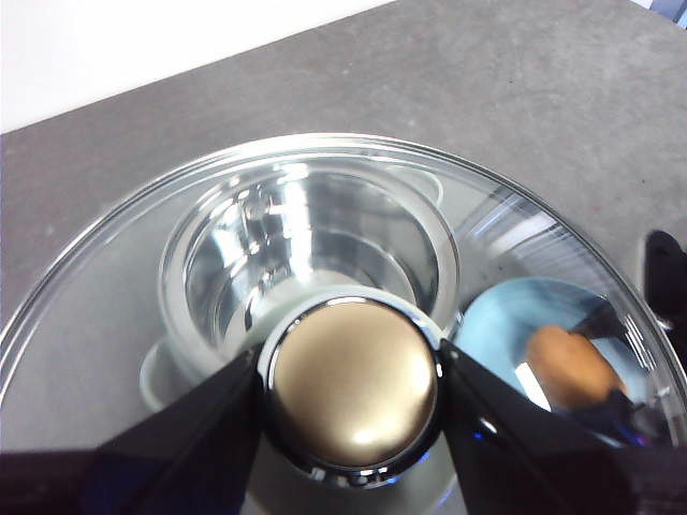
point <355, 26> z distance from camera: 83.9 cm.
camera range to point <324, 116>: 69.7 cm.
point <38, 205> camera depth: 59.2 cm.
